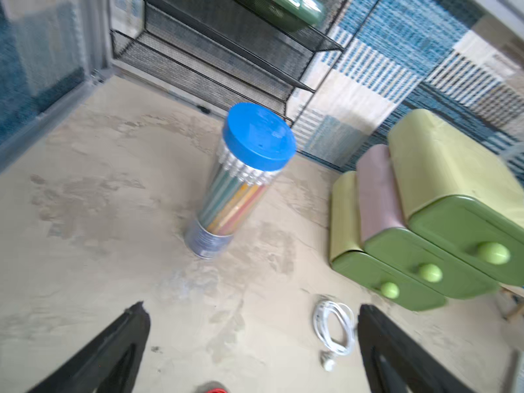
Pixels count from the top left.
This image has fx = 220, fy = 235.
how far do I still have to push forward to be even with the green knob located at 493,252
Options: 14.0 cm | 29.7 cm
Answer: 14.0 cm
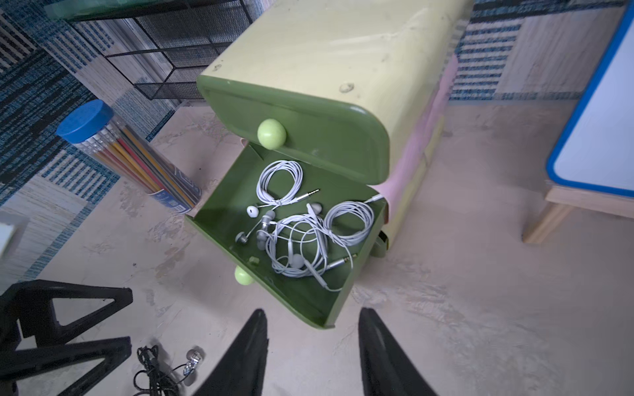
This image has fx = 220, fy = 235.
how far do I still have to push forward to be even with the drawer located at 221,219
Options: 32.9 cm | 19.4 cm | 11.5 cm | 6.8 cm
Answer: 19.4 cm
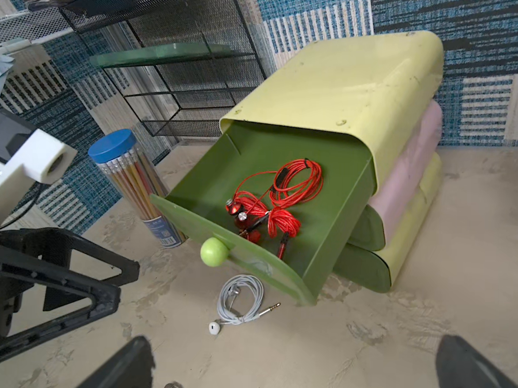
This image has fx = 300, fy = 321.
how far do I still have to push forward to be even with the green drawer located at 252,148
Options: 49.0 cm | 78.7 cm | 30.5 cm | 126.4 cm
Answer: 30.5 cm
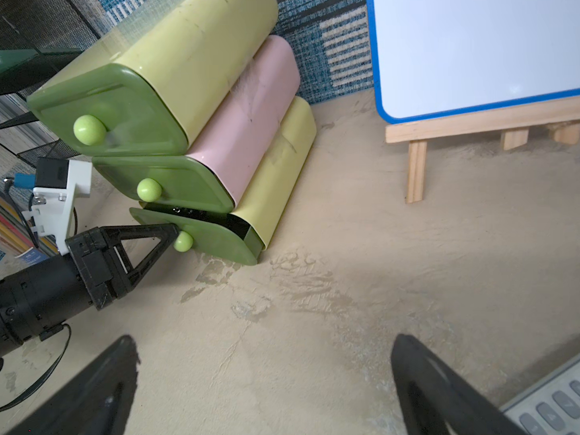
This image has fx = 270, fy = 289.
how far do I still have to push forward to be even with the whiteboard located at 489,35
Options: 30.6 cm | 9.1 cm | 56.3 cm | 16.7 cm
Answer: 16.7 cm
